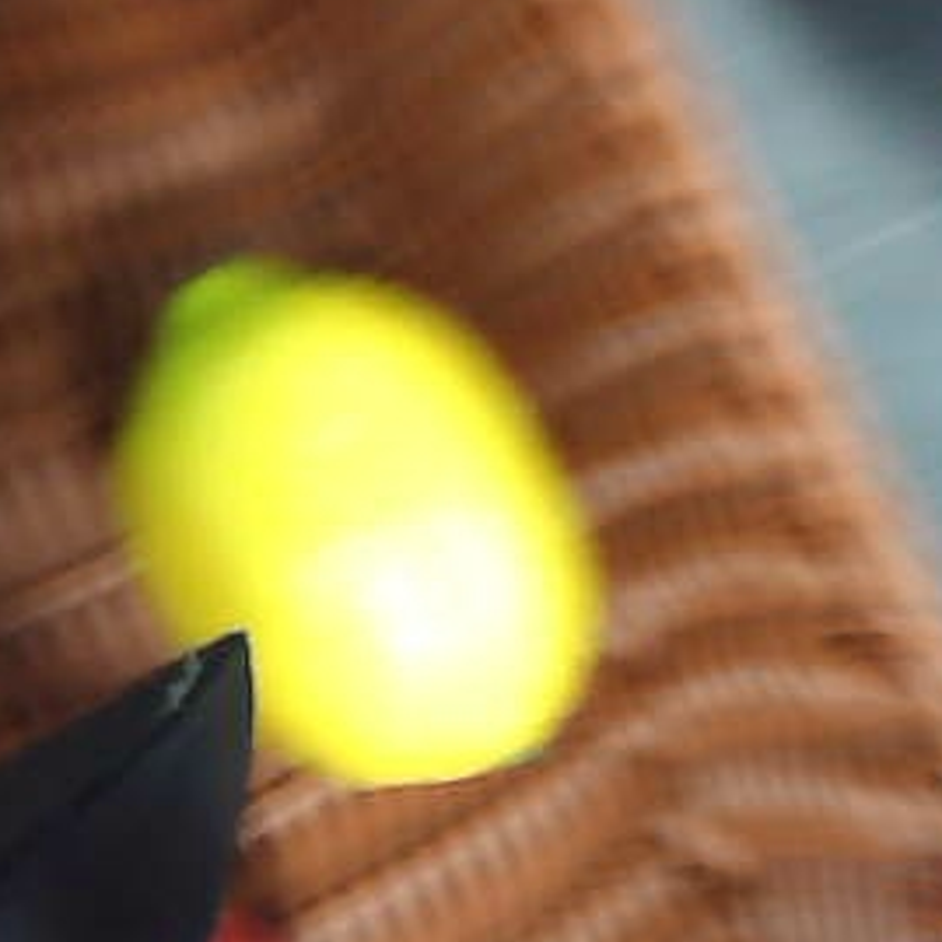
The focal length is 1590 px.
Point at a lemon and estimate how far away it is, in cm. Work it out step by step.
Pixel: (348, 495)
Edges: (223, 264), (476, 771)
Size in the image = √((476 − 223)² + (771 − 264)²) = 567 px
Physical size ≈ 8.0 cm
Distance from the camera = focal length × physical size / size in the image = 1590 × 8.0 / 567 = 22.4 cm
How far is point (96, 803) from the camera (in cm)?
10.1
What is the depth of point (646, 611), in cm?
25.9
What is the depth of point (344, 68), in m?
0.259
